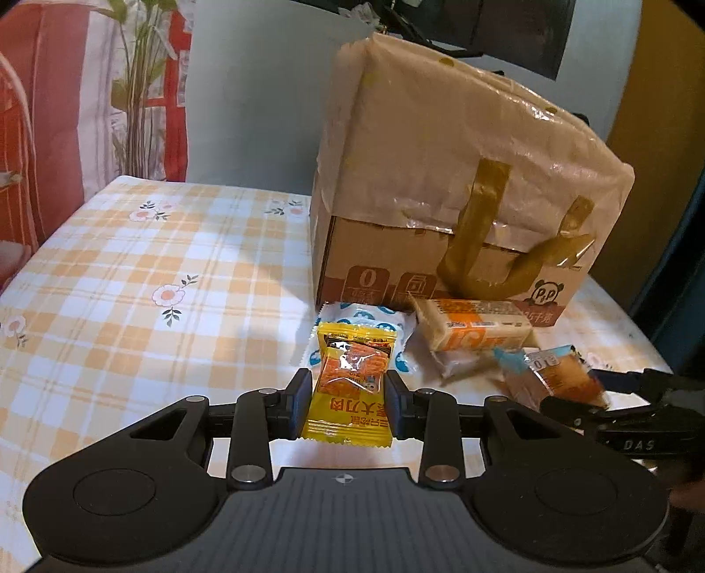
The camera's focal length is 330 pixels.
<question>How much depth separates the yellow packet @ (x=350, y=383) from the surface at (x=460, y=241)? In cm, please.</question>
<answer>10.2</answer>
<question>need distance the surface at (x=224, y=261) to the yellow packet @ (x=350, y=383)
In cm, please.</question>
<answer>22.3</answer>
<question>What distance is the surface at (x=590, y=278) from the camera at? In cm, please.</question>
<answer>50.7</answer>
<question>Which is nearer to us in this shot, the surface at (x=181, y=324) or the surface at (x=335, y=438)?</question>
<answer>surface at (x=335, y=438)</answer>
